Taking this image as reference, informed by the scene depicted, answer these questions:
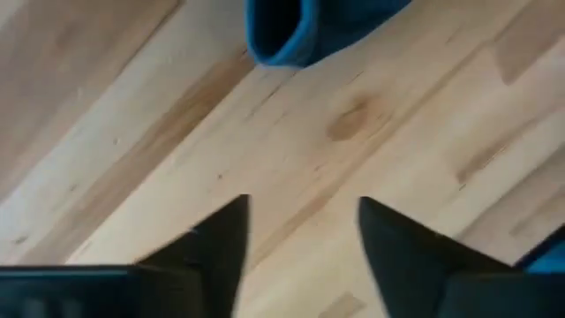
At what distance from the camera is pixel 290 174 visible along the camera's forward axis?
0.593 ft

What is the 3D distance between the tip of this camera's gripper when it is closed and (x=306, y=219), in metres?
0.090

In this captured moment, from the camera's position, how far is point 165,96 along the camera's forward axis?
145mm

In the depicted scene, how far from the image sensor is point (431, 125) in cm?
19.2

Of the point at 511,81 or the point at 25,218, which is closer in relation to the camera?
the point at 25,218

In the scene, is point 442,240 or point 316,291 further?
point 316,291

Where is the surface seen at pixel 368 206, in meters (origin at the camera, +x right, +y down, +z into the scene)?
(0.029, 0.015, 0.098)

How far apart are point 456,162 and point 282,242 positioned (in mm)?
141

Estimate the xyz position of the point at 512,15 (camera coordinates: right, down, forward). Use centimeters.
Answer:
(14.0, -9.0, 17.4)

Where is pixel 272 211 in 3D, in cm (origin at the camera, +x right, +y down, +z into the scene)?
(-0.8, 3.3, 18.8)

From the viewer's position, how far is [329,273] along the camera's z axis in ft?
0.733

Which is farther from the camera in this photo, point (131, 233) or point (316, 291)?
point (316, 291)

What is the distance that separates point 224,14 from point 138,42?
4.3cm

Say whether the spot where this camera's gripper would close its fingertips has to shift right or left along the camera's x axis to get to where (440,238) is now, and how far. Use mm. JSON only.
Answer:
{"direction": "right", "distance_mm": 30}

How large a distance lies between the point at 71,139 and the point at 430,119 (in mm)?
210

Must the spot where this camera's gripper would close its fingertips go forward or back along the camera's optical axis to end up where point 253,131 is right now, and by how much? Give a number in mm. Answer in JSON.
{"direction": "forward", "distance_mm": 54}

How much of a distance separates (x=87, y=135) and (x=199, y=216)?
0.075 metres

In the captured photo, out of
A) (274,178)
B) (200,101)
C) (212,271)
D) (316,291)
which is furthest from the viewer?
(316,291)

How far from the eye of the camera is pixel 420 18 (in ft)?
0.528

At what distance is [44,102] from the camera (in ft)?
0.439

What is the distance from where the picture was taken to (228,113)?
0.513 feet

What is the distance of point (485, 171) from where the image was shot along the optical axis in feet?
0.727

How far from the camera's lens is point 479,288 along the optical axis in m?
0.052

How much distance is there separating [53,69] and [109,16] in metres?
0.036

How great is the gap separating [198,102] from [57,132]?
0.069m

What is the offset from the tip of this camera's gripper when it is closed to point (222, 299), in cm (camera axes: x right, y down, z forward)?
(-2.6, 1.7, -3.6)

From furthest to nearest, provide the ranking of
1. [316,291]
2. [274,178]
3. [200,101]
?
1. [316,291]
2. [274,178]
3. [200,101]
